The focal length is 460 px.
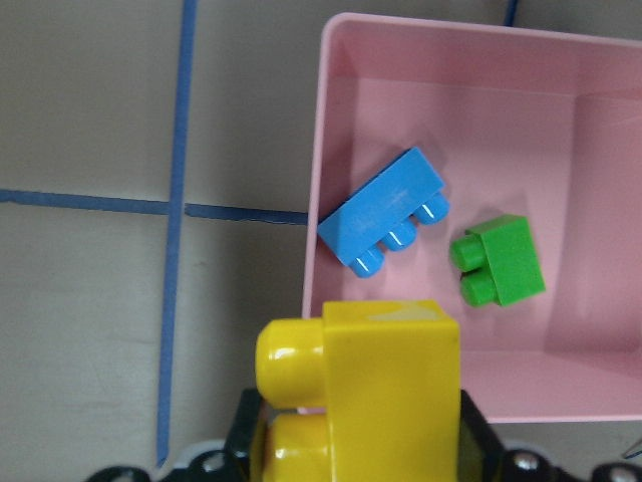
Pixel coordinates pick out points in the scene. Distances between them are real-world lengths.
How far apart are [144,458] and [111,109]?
0.871 ft

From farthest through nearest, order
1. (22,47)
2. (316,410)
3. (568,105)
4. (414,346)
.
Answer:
(568,105), (22,47), (316,410), (414,346)

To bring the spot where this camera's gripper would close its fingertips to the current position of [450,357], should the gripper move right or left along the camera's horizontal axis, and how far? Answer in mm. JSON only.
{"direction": "right", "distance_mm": 25}

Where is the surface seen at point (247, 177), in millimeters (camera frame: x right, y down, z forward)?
(-58, -47, 343)

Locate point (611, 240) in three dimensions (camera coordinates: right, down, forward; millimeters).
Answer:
(232, 0, 375)

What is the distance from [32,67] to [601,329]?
479mm

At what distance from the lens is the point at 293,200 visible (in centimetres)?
34.8

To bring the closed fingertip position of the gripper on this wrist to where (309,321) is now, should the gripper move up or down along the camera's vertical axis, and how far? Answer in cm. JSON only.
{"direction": "up", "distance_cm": 3.2}

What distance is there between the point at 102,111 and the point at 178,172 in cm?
6.6

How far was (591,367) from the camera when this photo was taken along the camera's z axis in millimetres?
360

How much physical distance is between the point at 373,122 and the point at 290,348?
23.9cm

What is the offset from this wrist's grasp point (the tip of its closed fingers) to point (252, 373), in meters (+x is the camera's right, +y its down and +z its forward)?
(-0.069, 0.045, 0.202)

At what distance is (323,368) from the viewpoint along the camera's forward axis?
5.60 inches

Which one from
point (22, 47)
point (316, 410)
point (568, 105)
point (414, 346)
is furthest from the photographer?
point (568, 105)

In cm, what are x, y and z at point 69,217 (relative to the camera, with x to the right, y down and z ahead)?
(-18.5, -1.6, 33.6)

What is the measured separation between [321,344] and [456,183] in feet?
0.813

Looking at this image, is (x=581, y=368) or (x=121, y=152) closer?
(x=121, y=152)

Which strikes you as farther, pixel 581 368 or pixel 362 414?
pixel 581 368

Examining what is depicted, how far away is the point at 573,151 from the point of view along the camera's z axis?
1.190 ft

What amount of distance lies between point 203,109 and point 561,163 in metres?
0.276

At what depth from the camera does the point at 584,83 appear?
331mm

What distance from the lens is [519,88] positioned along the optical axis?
13.81 inches

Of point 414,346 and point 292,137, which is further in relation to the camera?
point 292,137

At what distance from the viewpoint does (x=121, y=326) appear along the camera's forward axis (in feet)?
1.144

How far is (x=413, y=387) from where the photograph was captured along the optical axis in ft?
0.454

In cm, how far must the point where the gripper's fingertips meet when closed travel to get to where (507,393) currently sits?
19.8

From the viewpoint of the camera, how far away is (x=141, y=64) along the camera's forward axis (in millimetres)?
328
